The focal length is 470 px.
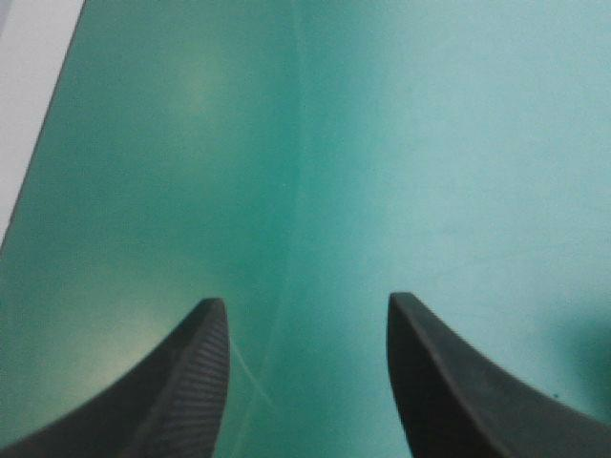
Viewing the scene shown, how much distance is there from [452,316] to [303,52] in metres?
0.207

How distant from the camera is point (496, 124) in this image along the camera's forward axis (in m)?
0.319

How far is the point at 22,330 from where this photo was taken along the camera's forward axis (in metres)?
0.303

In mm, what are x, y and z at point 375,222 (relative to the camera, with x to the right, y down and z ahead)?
(48, 11, 307)

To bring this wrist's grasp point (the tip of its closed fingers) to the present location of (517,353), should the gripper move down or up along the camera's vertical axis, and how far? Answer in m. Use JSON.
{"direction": "down", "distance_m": 0.057}

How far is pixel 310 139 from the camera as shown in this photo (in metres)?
0.325

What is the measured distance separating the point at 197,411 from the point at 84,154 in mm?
285

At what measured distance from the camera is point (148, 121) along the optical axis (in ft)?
1.100

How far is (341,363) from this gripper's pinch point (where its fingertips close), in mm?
180

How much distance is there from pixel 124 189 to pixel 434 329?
274mm

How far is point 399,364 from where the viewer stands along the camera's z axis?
10.6 centimetres

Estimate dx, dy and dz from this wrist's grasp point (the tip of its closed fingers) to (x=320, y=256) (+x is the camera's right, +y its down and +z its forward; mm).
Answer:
(10, 1, 184)

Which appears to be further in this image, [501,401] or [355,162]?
[355,162]

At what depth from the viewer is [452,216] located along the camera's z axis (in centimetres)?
30.6

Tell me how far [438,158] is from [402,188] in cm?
3.2

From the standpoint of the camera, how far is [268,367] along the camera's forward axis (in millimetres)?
288

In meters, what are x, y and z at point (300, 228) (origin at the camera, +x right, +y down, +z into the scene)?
(-0.001, 0.015, 0.309)

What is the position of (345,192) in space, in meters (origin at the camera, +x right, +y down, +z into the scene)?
(0.029, -0.009, 0.314)

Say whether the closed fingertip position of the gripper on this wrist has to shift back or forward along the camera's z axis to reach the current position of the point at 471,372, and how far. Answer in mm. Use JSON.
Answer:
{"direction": "back", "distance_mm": 40}

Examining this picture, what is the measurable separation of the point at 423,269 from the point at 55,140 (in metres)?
0.267

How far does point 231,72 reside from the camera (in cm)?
34.1

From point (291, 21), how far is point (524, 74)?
0.168 meters

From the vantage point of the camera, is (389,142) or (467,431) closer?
(467,431)

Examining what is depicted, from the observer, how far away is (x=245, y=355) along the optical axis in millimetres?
291

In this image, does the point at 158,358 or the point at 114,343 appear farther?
the point at 114,343
